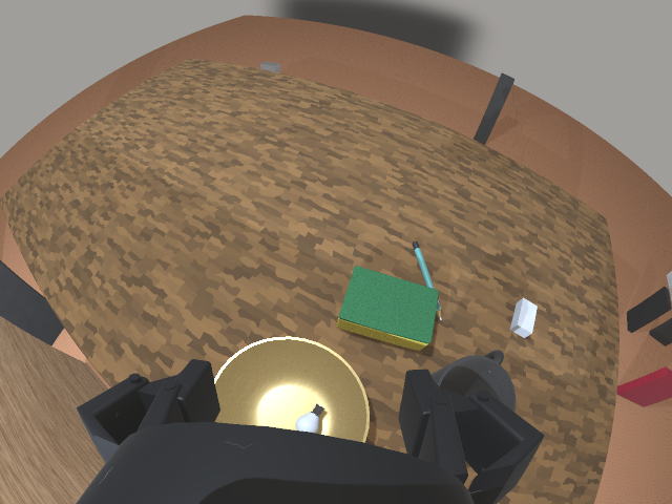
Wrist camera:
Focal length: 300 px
Need to know if the bulb located at (310,420) is further from the camera than the block located at (524,318). Format: JSON
Answer: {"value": false}
does the sponge located at (389,309) sit further than 67 cm away from the lens
Format: JSON
Answer: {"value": false}
How far back from the lens is the pen located at (425,272) in centimeters? Roughly is fine. Format: JSON
Answer: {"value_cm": 41}
Say whether the bowl located at (292,387) is located less than 60 cm from the camera that shot this. Format: JSON
Answer: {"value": true}
